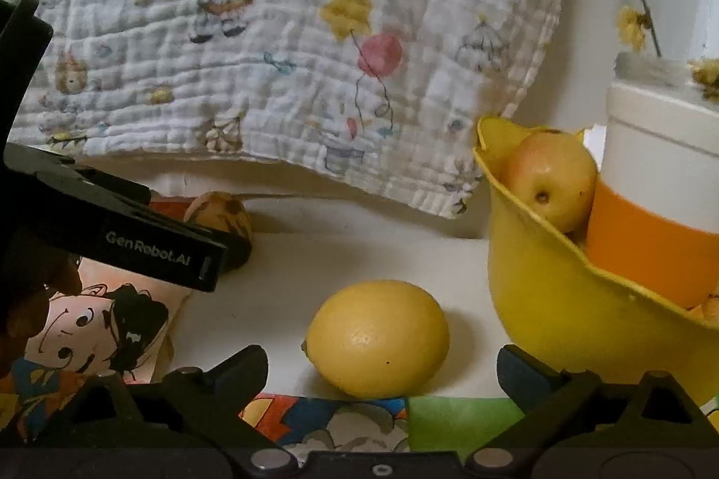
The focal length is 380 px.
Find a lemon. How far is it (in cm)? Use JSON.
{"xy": [377, 339], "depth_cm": 15.0}
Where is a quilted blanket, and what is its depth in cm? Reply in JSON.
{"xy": [346, 44], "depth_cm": 18.7}
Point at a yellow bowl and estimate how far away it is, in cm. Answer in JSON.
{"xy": [577, 316], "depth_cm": 13.2}
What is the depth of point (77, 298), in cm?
20.1
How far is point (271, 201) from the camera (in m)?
0.270
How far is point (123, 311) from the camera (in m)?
0.199
